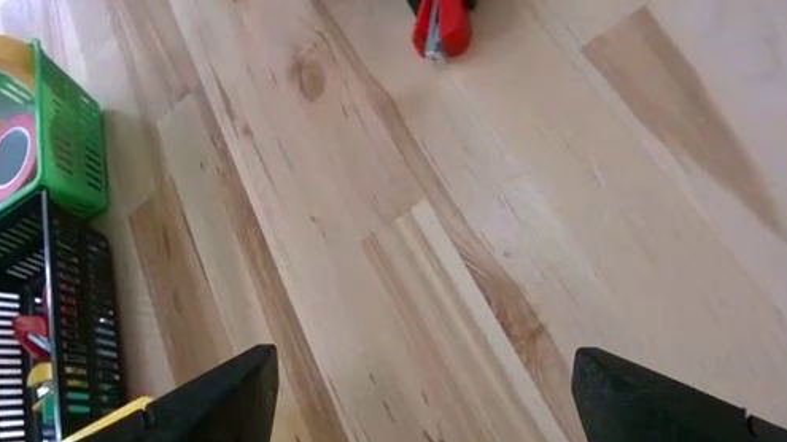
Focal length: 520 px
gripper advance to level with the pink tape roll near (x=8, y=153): 23.6 cm
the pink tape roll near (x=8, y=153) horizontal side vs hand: left
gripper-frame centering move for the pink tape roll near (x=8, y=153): left by 24.8 cm, then up by 2.7 cm
